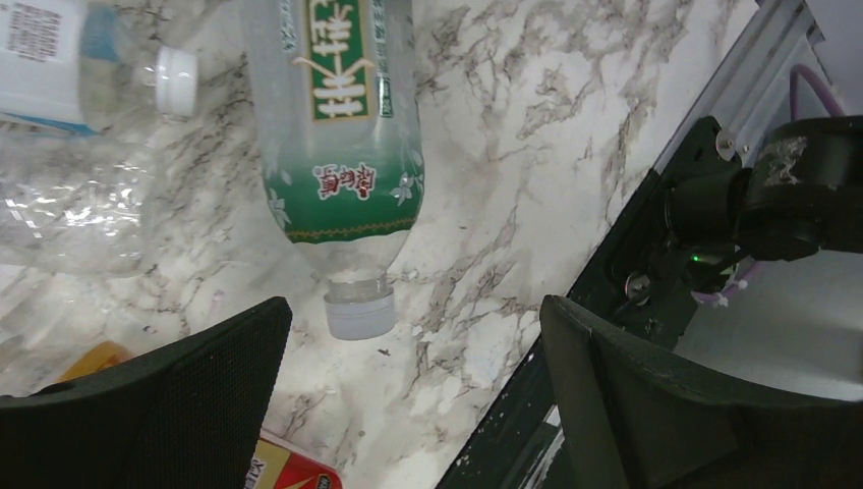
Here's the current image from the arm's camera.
Please say whether the green-label bottle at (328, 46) lies to the right of the robot's hand. Return JSON.
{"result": false}
Along the direction of approach, how far does the green-label bottle lie ahead of the tips? Measure in centimeters. Return JSON.
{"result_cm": 6.8}
